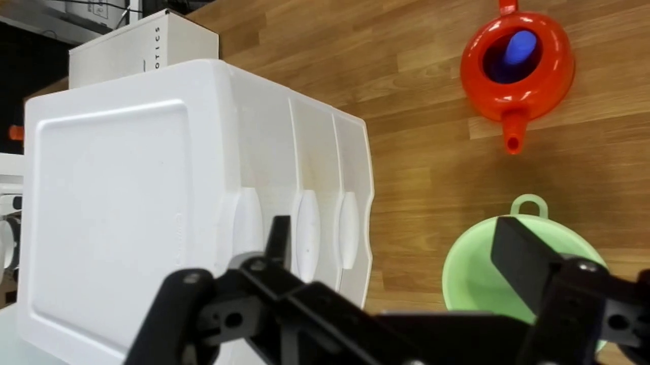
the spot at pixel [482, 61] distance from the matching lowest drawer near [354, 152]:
16.6 centimetres
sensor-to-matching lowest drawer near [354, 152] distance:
44.0 centimetres
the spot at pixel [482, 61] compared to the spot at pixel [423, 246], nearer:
the spot at pixel [482, 61]
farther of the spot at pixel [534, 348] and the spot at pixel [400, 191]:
the spot at pixel [400, 191]
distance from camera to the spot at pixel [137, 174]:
33.4 centimetres
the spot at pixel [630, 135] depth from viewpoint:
38.3 centimetres
